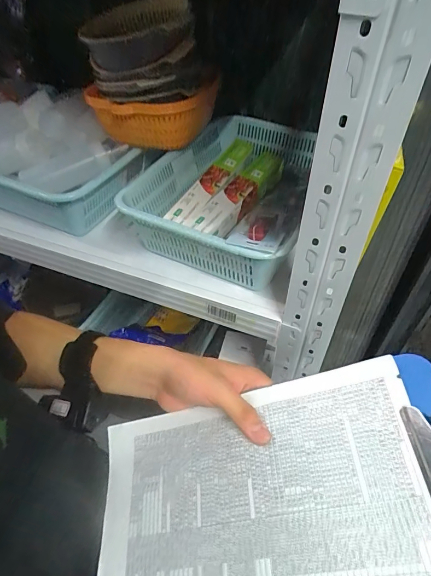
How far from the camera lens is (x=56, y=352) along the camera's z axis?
1.328ft

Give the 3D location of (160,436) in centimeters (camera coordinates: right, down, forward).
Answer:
(-5.5, 14.8, 37.9)

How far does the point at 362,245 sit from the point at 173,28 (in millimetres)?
489

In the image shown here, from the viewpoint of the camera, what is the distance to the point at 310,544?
0.271 meters

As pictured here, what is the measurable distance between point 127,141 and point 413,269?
2.533 ft

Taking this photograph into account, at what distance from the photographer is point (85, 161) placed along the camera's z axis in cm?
67.0

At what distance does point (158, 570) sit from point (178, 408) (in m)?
0.132

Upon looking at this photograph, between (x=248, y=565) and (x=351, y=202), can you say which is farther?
(x=351, y=202)

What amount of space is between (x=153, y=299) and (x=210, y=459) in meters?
0.382

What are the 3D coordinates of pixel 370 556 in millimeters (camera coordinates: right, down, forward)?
(106, 183, 252)

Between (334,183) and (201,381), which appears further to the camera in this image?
(334,183)

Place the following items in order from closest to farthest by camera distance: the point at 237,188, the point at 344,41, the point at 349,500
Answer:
the point at 349,500
the point at 344,41
the point at 237,188

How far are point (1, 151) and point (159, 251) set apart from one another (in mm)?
306

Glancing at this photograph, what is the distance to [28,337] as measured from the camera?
39.8 cm

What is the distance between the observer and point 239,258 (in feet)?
1.890

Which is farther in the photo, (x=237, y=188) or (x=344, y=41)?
(x=237, y=188)

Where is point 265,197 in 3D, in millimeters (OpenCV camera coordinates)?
(91, -163, 685)

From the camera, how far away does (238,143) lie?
0.765 meters

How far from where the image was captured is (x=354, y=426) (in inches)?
12.01

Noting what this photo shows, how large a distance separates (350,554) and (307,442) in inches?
3.17

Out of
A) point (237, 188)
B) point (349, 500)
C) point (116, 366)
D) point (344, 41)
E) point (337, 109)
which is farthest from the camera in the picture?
point (237, 188)

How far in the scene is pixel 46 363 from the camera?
0.405 metres

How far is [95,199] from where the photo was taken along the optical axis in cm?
69.5
